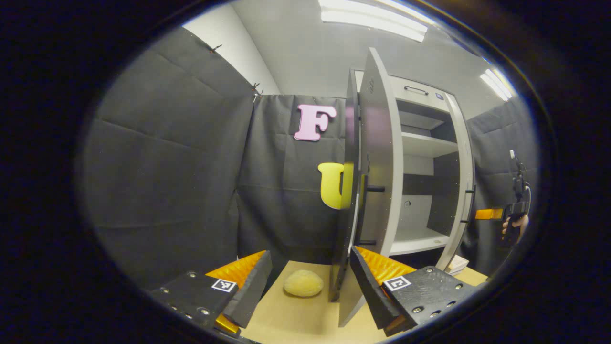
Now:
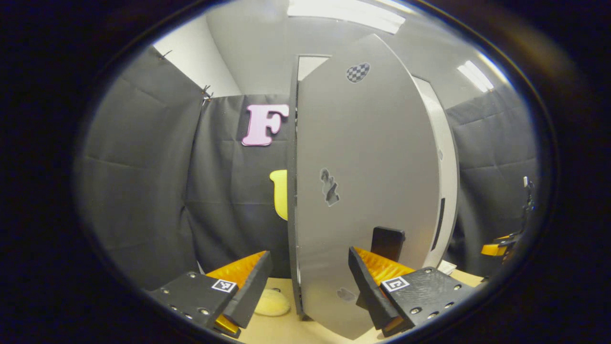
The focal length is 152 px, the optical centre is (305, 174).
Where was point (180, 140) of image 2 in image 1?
[236, 130]
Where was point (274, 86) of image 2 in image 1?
[317, 89]
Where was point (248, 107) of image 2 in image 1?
[299, 106]
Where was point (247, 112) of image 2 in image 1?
[298, 110]
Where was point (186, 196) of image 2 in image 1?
[237, 180]
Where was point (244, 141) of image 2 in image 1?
[296, 136]
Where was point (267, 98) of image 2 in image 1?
[314, 99]
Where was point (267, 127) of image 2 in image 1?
[316, 125]
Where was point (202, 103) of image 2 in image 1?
[253, 99]
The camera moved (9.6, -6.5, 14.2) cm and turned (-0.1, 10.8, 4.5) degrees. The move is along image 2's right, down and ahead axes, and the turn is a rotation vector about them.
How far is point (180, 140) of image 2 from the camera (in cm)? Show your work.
Match in image 1: (236, 130)
Lens distortion: too large to triangulate
Depth: about 66.4 cm
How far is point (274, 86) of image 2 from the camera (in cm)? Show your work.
Match in image 1: (317, 89)
Lens distortion: too large to triangulate
Depth: about 210.9 cm
